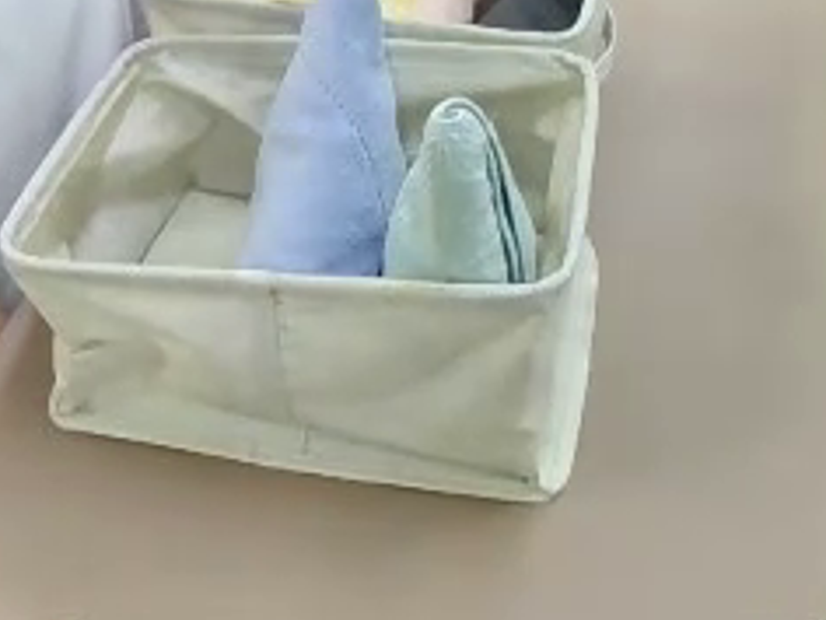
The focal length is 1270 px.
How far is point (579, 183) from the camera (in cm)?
60.6
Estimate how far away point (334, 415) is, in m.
0.616
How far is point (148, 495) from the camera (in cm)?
63.1
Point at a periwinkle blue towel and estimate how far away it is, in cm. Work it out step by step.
Position in the image: (334, 162)
Opposite edges: (276, 103), (396, 125)
Size in the image = √((396 - 276)² + (125 - 103)²) = 122 px
True size ≈ 6.5 cm
Depth = focal length · true size / size in the image = 1270 · 6.5 / 122 = 67.7 cm
